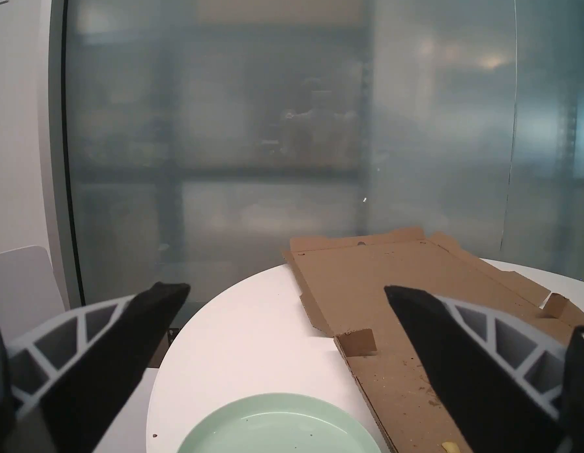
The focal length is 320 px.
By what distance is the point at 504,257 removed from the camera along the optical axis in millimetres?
1002

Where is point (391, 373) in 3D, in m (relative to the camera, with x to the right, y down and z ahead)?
(0.129, 0.190, 0.403)

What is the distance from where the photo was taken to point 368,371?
0.41 meters

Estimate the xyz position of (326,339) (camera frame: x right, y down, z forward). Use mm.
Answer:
(53, 172, 481)

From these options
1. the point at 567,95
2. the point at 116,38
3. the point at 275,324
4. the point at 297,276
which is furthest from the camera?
the point at 567,95

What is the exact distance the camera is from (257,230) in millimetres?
958

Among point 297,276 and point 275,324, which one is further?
point 297,276

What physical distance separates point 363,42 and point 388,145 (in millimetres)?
299

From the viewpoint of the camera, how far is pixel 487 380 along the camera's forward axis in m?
0.07

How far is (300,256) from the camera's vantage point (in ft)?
2.72

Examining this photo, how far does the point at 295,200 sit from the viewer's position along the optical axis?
937mm

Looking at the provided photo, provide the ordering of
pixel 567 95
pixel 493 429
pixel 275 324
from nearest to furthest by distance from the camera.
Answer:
pixel 493 429
pixel 275 324
pixel 567 95

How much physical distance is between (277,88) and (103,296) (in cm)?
85.0

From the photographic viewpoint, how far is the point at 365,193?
93.9 cm

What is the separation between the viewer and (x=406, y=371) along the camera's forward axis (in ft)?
1.32

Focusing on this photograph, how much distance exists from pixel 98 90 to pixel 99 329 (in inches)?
39.28

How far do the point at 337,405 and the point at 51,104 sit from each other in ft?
3.23

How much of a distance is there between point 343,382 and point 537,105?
3.368ft

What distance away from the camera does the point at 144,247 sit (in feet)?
3.13

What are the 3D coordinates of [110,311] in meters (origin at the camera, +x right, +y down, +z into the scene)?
(-0.046, 0.022, 0.078)

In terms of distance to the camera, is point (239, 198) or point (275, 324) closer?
point (275, 324)

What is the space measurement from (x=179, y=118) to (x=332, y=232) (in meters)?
0.56

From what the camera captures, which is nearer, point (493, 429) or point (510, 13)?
point (493, 429)
